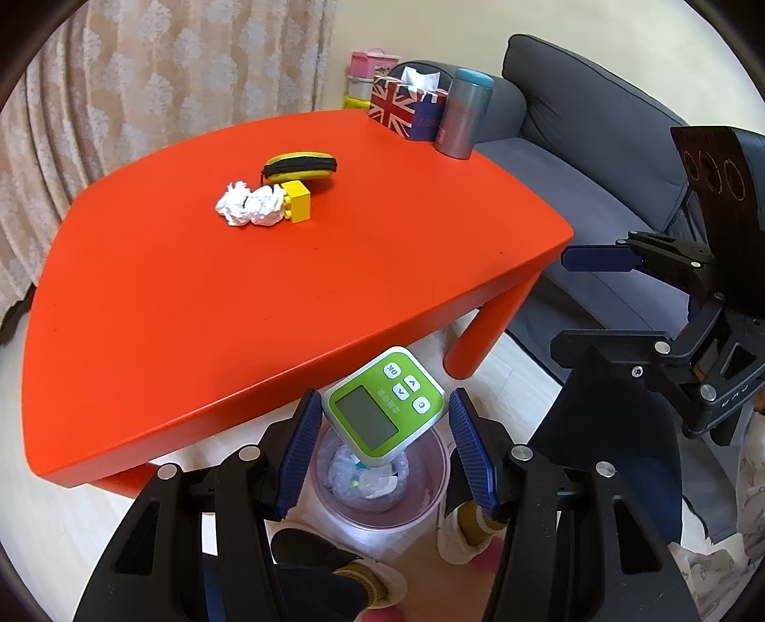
In this photo, of the yellow toy brick at (299, 197) and the grey tumbler at (471, 89), the one closer to the camera is the yellow toy brick.
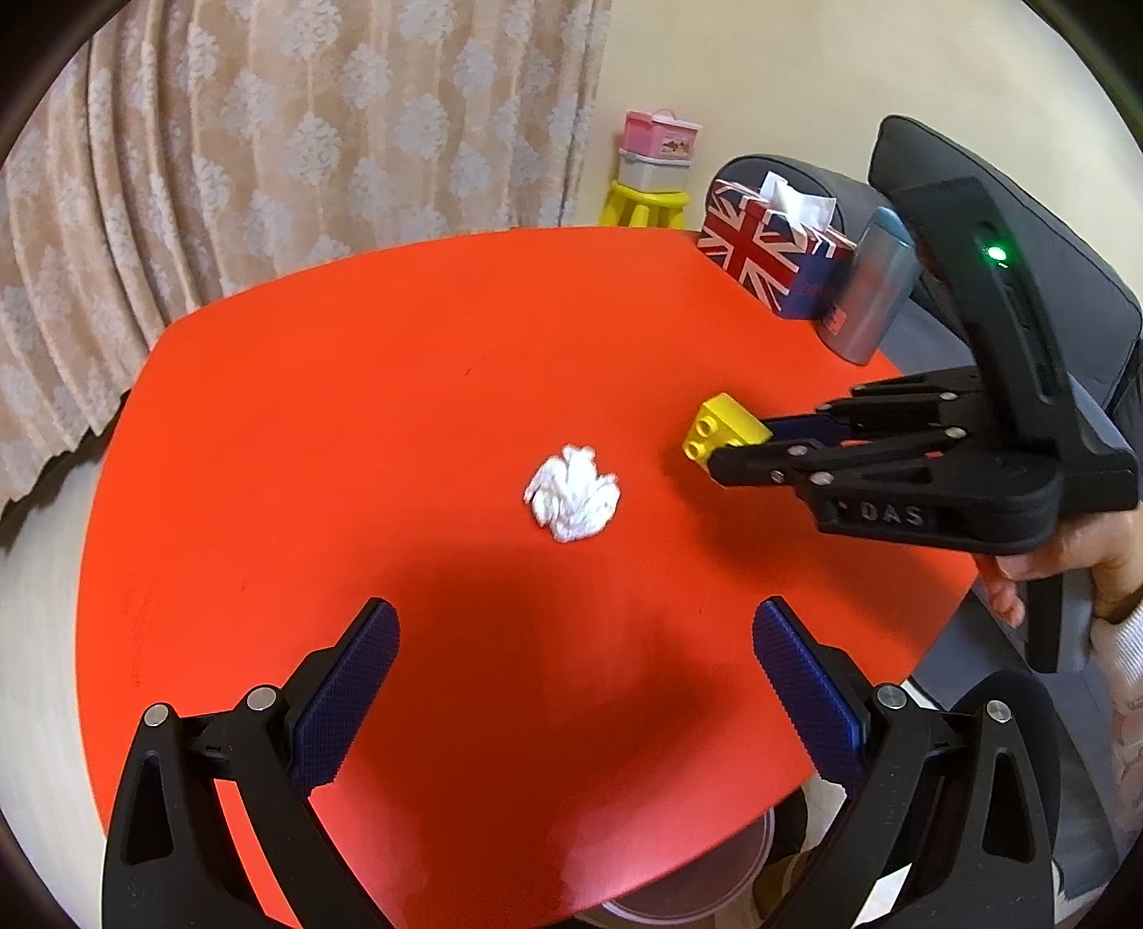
In this photo, of the Union Jack tissue box at (791, 266) and the white tissue at (573, 501), the one closer to the camera is the white tissue.
